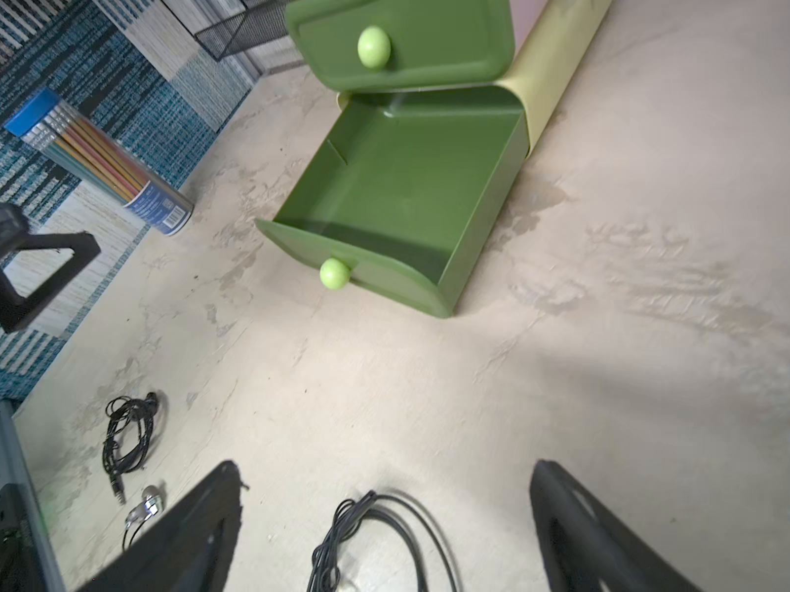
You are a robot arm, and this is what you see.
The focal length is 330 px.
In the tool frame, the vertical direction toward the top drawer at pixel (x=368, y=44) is up.
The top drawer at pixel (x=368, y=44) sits 263 millimeters from the gripper's fingertips.
